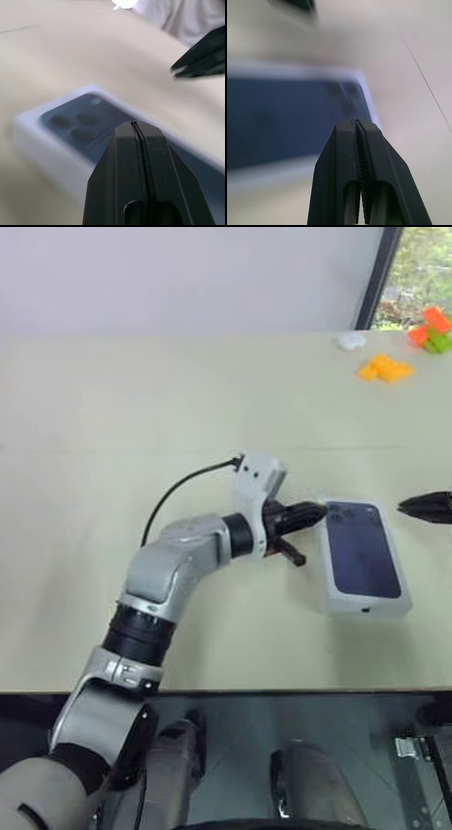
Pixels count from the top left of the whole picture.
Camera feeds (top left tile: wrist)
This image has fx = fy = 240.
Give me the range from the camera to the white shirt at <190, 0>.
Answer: Around 79.8 centimetres.
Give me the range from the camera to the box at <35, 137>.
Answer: Around 14.8 centimetres.
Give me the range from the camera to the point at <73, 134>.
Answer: Around 15.7 centimetres.
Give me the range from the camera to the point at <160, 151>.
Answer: Around 7.1 centimetres.
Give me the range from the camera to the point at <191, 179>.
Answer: Around 6.6 centimetres.
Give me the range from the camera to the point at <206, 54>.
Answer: Around 18.2 centimetres.
